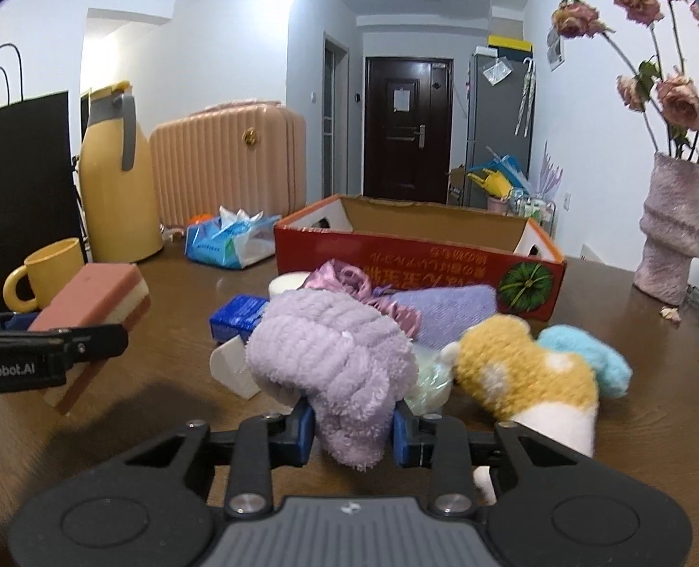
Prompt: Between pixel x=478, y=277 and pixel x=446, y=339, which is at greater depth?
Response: Of the pair pixel x=478, y=277 and pixel x=446, y=339, the one farther out is pixel x=478, y=277.

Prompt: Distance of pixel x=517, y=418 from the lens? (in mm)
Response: The camera is separated from pixel x=517, y=418 by 173 mm.

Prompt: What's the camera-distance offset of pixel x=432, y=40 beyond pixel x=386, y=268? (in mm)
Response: Seen from the camera, pixel x=432, y=40 lies further off than pixel x=386, y=268 by about 3319 mm.

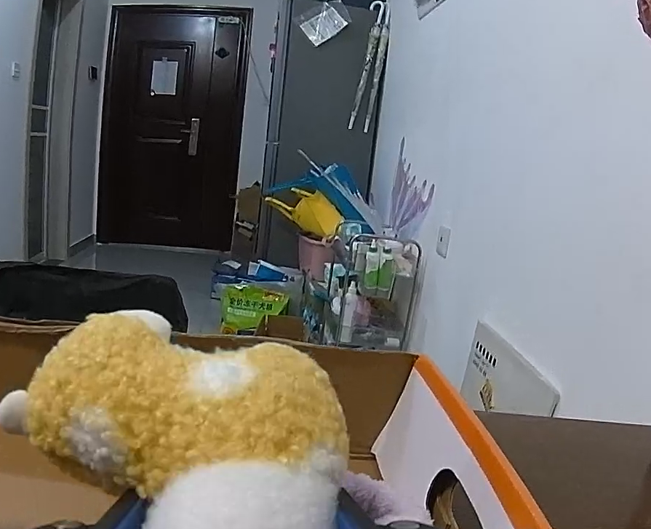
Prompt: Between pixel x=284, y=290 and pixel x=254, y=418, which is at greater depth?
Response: Of the pair pixel x=284, y=290 and pixel x=254, y=418, the one farther out is pixel x=284, y=290.

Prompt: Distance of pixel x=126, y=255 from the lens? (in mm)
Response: The camera is separated from pixel x=126, y=255 by 4266 mm.

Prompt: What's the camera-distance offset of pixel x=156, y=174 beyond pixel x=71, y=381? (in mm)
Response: Seen from the camera, pixel x=156, y=174 lies further off than pixel x=71, y=381 by about 4247 mm.

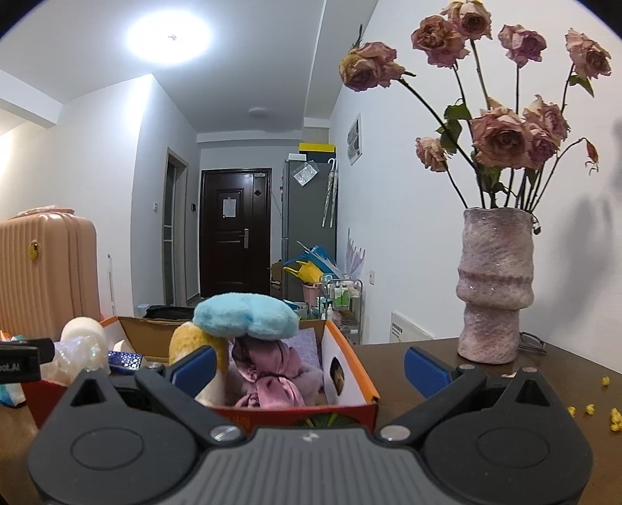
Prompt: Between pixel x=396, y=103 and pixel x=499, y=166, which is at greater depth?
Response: Of the pair pixel x=396, y=103 and pixel x=499, y=166, the one farther out is pixel x=396, y=103.

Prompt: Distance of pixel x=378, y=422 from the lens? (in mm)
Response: The camera is separated from pixel x=378, y=422 by 265 mm.

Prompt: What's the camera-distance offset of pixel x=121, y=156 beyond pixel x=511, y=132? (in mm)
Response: Seen from the camera, pixel x=121, y=156 lies further off than pixel x=511, y=132 by about 1950 mm.

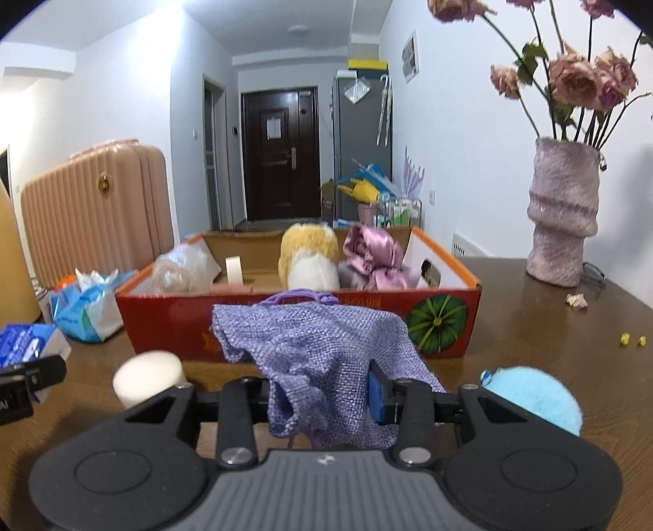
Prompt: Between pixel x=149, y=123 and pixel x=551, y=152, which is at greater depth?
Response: Of the pair pixel x=149, y=123 and pixel x=551, y=152, the one farther out is pixel x=149, y=123.

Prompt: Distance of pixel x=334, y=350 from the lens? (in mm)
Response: The camera is separated from pixel x=334, y=350 by 118 mm.

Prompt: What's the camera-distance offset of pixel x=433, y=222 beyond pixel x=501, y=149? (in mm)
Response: Seen from the camera, pixel x=433, y=222 lies further off than pixel x=501, y=149 by about 821 mm.

